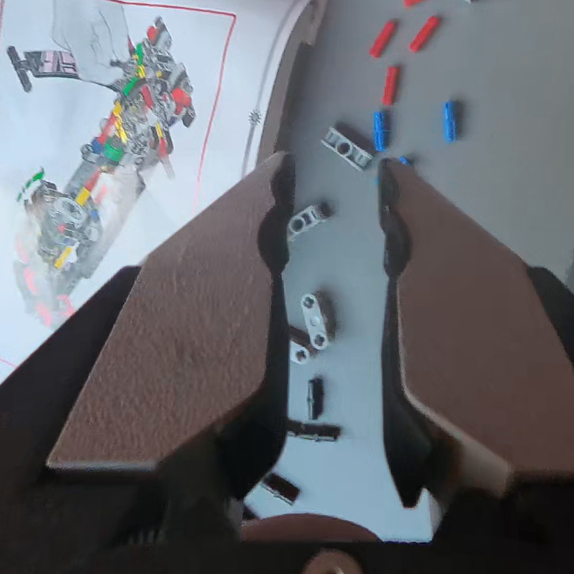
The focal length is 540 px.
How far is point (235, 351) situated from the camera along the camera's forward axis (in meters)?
0.08

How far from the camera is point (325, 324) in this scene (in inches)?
9.00

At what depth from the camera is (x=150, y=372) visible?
0.263ft

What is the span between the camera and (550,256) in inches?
7.70

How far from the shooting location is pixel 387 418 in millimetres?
78

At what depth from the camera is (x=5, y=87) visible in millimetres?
272

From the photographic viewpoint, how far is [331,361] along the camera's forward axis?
0.770 feet

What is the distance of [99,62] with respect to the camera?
0.833ft
